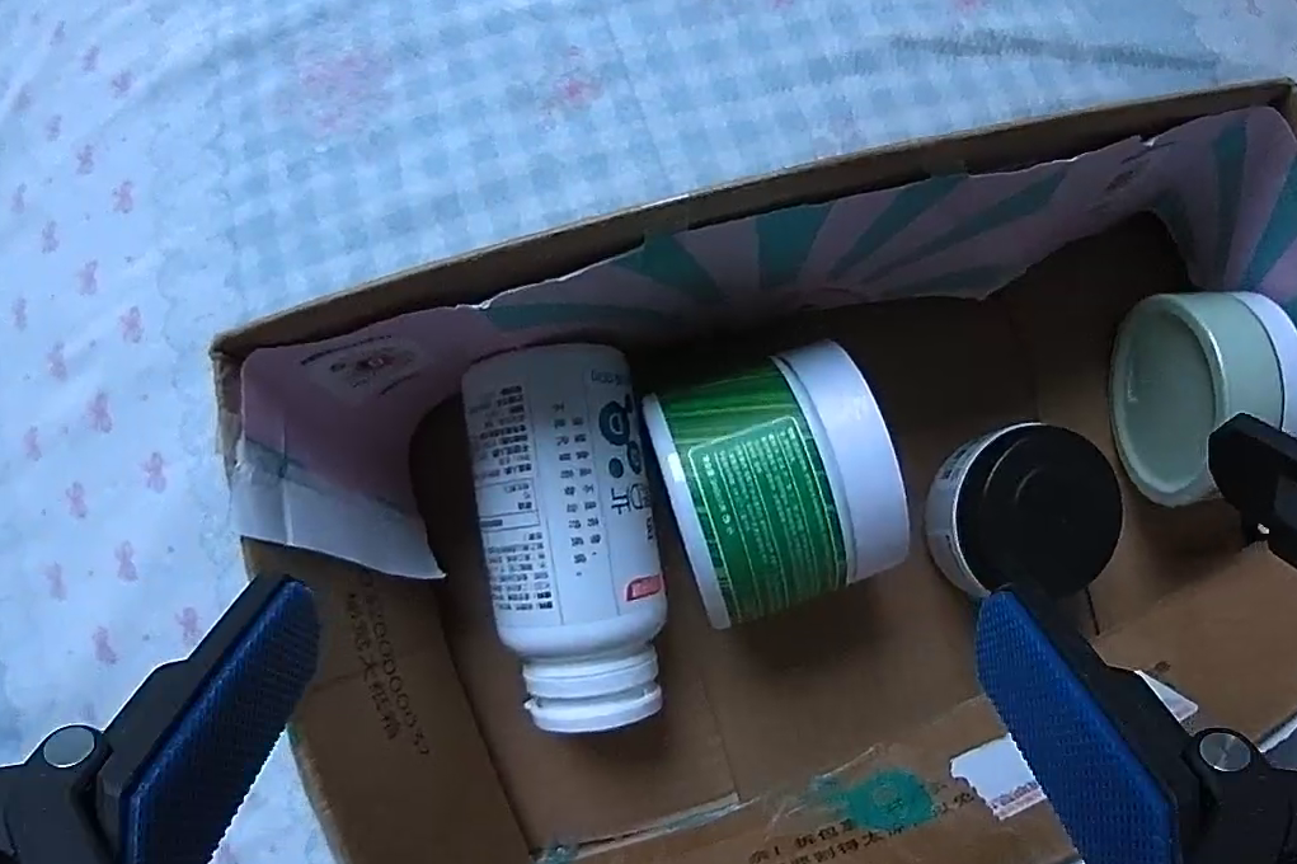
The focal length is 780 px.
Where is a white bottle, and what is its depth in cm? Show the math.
Location: (555, 435)
Endpoints: (484, 551), (653, 527)
Size in pixels = sqrt((653 - 484)**2 + (551 - 527)**2) = 171 px
True size ~ 4.4 cm
Distance from the camera = focal length * true size / size in pixels = 780 * 4.4 / 171 = 20.1 cm
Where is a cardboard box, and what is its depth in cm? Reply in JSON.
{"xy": [788, 818], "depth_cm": 18.1}
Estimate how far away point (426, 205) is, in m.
0.252
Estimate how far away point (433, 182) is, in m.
0.254
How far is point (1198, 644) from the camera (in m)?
0.175
